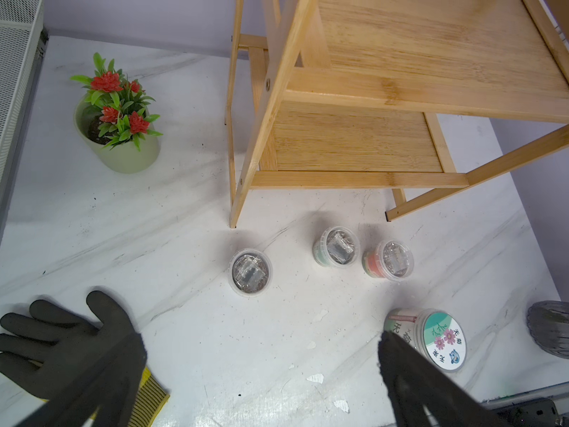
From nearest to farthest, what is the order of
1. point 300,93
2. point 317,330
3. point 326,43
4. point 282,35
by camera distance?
point 282,35 < point 300,93 < point 326,43 < point 317,330

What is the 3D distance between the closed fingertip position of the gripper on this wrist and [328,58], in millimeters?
174

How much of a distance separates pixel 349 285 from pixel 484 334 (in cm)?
30.7

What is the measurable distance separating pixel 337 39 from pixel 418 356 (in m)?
0.195

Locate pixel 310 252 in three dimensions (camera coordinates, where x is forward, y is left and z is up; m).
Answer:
(0.469, -0.047, -0.070)

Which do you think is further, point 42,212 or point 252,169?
point 42,212

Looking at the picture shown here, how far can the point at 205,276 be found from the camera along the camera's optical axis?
401mm

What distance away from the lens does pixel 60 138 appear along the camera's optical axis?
1.286ft

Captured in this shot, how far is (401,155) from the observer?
1.210 ft

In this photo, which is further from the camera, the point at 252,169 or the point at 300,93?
the point at 252,169

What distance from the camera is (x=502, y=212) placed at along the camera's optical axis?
2.141ft

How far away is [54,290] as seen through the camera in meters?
0.332

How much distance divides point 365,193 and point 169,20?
54.5 cm

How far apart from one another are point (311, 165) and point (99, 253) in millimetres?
356

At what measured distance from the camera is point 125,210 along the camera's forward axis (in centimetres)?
39.1

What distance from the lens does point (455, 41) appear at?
226mm

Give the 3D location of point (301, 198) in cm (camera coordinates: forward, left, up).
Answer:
(49.9, -3.3, 2.9)

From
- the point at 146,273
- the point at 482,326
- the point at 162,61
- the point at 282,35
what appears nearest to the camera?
the point at 282,35

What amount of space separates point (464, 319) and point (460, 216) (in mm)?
218

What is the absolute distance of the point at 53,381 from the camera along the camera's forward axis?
288mm

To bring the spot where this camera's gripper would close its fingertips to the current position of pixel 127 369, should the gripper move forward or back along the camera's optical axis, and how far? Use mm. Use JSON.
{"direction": "back", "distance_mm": 18}

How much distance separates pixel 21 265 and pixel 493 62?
2.054 ft

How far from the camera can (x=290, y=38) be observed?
4.69 inches

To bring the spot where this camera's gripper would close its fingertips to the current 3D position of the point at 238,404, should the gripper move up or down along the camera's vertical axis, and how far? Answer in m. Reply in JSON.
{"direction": "down", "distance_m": 0.222}

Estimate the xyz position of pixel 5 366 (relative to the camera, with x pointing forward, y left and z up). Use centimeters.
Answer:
(27.5, 35.4, -18.1)

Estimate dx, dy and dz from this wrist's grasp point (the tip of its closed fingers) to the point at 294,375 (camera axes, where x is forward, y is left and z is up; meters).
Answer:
(0.303, -0.023, -0.199)

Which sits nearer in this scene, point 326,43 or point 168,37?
point 326,43
